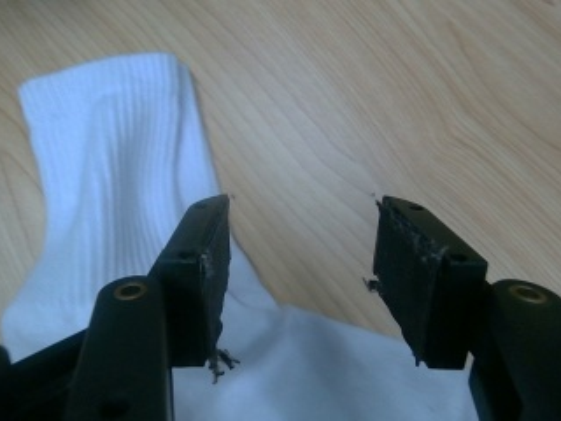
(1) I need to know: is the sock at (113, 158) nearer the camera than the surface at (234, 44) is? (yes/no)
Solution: Yes
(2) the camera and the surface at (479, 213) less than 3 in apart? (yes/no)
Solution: No
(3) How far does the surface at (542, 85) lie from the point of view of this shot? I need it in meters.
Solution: 0.203 m
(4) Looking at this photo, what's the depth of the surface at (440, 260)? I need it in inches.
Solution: 2.8 in
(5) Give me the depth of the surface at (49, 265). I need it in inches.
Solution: 5.6 in
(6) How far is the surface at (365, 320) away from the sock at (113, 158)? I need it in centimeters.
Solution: 12.5 cm
